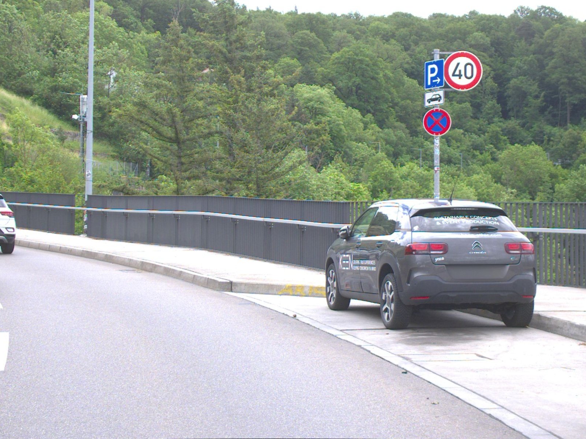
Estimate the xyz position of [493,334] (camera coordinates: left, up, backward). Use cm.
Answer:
(-225, -128, -1412)

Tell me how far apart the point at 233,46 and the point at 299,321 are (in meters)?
32.2

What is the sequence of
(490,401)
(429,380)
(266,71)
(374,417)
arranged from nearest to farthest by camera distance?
(374,417), (490,401), (429,380), (266,71)

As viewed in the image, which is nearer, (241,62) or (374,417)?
(374,417)

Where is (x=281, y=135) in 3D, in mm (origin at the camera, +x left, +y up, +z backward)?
(368, 2749, -41287)

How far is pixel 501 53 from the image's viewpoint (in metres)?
18.6

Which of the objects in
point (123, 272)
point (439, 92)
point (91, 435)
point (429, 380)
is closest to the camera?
point (91, 435)

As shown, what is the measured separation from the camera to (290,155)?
1587 inches

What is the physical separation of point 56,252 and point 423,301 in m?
18.6

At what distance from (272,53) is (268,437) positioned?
135ft

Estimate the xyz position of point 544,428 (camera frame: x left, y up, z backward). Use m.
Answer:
(-1.68, -1.38, -8.40)

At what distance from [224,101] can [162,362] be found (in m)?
43.5

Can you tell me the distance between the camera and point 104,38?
3950 cm

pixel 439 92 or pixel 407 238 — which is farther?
pixel 439 92

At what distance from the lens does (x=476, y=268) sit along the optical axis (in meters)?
13.8

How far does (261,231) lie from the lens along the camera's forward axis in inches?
1080

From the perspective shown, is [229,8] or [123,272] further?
[229,8]

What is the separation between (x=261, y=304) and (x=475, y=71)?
4793 millimetres

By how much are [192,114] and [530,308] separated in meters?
38.2

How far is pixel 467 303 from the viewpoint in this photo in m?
13.9

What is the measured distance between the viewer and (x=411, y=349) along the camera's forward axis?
12.8 meters

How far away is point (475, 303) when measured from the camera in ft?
45.7

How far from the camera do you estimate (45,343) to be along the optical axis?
42.0ft
